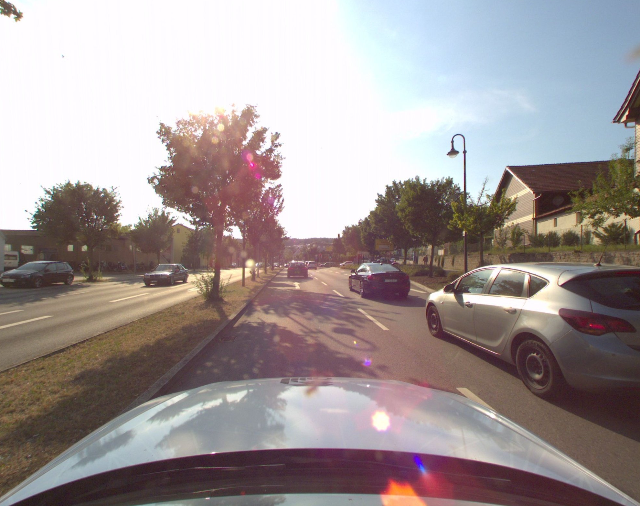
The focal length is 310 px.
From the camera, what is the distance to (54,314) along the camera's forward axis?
8768 millimetres

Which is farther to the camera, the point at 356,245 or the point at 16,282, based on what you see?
the point at 356,245

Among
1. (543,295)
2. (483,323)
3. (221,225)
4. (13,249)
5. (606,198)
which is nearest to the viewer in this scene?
(543,295)

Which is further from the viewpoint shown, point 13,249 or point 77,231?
point 13,249

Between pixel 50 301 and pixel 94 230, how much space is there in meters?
12.0

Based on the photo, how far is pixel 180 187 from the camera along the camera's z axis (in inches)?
317

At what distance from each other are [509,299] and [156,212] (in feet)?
115

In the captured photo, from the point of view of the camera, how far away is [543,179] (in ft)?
97.7

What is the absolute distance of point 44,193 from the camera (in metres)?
21.5

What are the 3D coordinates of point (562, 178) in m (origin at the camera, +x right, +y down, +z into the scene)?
(21.71, -6.59, 29.66)

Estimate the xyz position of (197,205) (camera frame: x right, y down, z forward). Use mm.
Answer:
(-3943, -1507, 9866)

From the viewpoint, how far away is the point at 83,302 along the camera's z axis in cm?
1176

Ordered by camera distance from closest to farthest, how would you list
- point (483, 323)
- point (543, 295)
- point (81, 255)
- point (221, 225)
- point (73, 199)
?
point (543, 295) → point (483, 323) → point (221, 225) → point (73, 199) → point (81, 255)

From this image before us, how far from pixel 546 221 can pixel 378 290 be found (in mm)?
22945

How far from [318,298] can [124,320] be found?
692 cm

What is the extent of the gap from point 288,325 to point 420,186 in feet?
54.6

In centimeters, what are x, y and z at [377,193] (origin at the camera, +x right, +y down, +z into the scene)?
(567, -582, 3185)

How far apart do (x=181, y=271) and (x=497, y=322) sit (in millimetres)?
20557

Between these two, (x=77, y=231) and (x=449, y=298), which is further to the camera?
(x=77, y=231)

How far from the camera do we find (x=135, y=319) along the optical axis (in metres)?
7.69

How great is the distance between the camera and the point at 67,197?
65.8ft

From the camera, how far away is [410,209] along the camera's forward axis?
2050 cm

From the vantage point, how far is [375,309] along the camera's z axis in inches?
380
